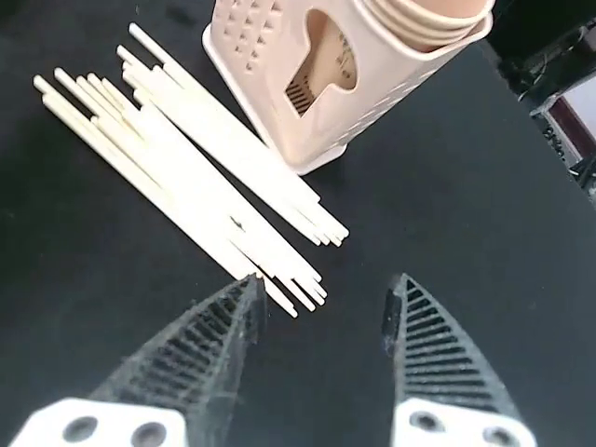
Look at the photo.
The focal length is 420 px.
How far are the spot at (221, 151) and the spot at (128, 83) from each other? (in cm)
about 7.9 centimetres
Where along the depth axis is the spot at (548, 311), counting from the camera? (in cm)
about 39.3 centimetres
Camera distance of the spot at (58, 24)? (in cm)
about 29.3 centimetres
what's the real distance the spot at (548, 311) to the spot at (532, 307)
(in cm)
about 2.1 centimetres
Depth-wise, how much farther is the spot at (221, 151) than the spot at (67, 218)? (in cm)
about 4.6 centimetres
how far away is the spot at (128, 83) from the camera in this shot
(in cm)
about 29.9 centimetres
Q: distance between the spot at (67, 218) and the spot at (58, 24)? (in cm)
about 13.8 centimetres
